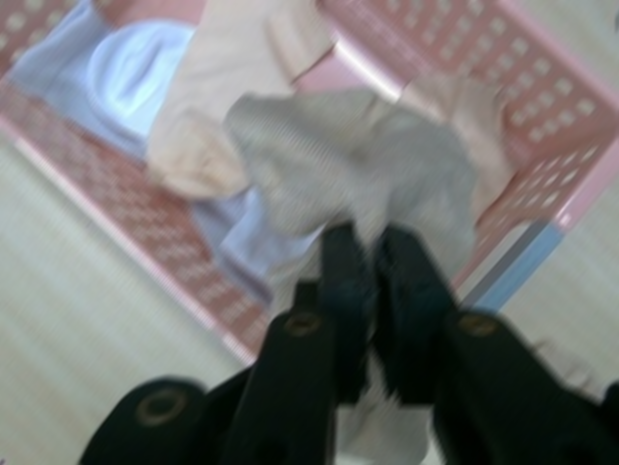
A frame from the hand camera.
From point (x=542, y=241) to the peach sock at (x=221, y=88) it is 20.4 cm.
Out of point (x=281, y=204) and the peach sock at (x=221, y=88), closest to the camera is point (x=281, y=204).
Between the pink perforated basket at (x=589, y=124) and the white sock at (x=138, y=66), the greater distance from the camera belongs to the white sock.
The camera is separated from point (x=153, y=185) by 26.2 cm.
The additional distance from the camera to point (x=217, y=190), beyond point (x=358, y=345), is 17.3 cm.
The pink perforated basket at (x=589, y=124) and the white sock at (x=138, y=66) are 26.8 cm apart.
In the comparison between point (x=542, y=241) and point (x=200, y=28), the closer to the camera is point (x=542, y=241).
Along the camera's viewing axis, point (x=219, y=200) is 27.0 cm out.
